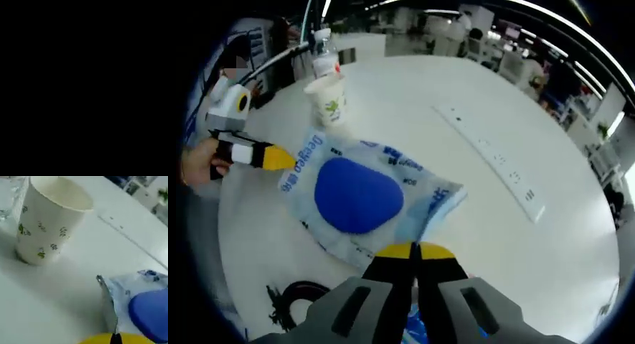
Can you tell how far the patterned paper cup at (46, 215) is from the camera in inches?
4.4
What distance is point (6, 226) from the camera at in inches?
6.8
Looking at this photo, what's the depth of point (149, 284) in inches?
8.1
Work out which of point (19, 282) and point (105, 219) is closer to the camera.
point (19, 282)
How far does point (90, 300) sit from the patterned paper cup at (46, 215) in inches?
4.1
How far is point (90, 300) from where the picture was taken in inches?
6.5
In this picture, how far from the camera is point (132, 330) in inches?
5.8
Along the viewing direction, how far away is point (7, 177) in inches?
4.8
